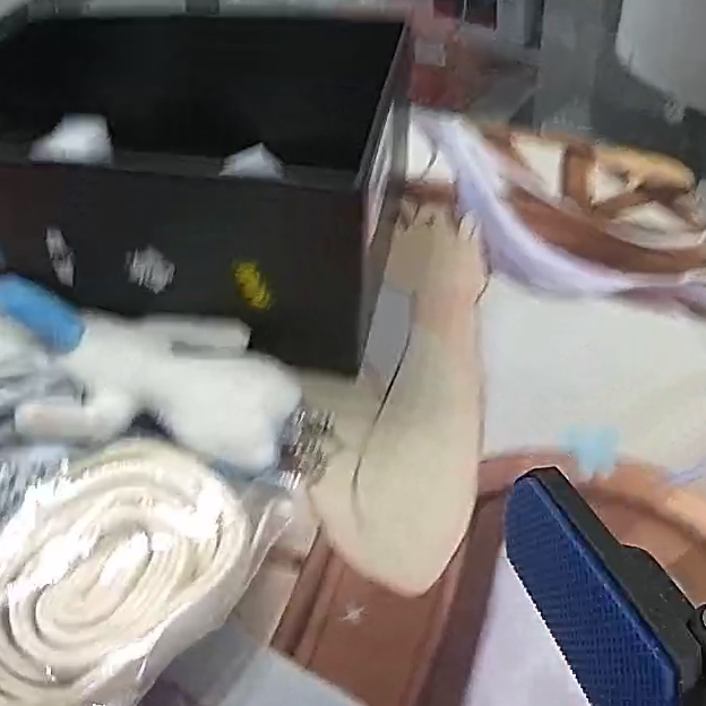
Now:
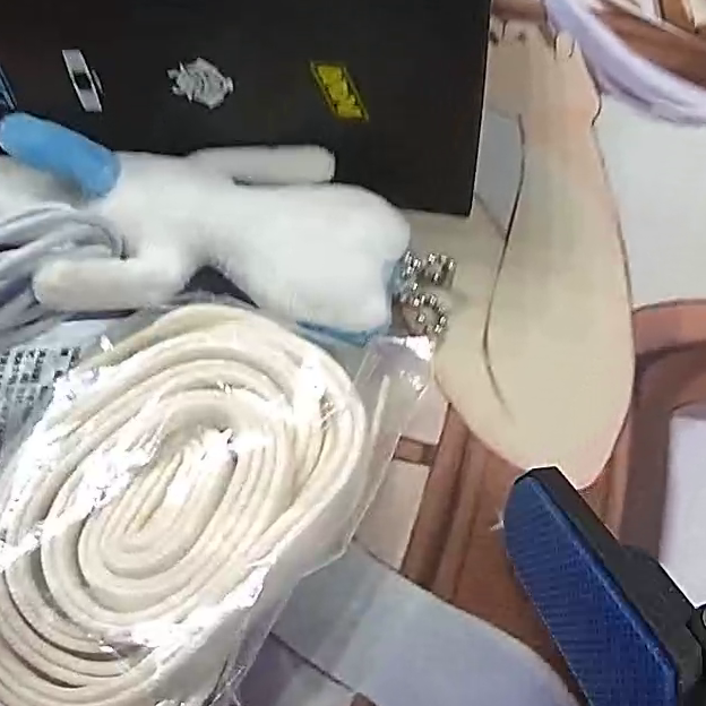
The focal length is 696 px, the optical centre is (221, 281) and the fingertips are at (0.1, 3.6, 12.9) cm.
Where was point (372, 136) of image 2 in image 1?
[282, 315]
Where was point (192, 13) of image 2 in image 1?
[148, 215]
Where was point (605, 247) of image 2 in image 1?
[466, 407]
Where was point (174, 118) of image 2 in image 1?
[129, 286]
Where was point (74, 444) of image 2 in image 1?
[37, 535]
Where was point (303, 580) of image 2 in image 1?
[194, 640]
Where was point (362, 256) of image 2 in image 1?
[259, 414]
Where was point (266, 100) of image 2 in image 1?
[199, 285]
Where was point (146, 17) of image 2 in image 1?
[111, 217]
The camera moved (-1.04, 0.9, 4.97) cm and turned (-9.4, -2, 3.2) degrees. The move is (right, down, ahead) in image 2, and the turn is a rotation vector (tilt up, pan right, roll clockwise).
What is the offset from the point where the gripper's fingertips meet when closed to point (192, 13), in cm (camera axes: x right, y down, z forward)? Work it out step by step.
In image 1: (148, 215)
Lens distortion: too large to triangulate
Estimated depth ≈ 14.0 cm
Right of the camera ≈ -0.6 cm
Down from the camera ≈ -5.7 cm
From the fingertips = (right, down, depth) − fingertips = (-0.6, -5.7, 14.0) − (0.1, 3.6, 12.9) = (-0.7, -9.3, 1.1) cm
Between the fingers? no
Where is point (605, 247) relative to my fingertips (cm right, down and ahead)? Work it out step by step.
In image 1: (466, 407)
Lens distortion: too large to triangulate
Estimated depth ≈ 15.0 cm
Right of the camera ≈ 9.3 cm
Down from the camera ≈ -0.8 cm
From the fingertips = (right, down, depth) − fingertips = (9.3, -0.8, 15.0) − (0.1, 3.6, 12.9) = (9.2, -4.4, 2.1) cm
Between the fingers? no
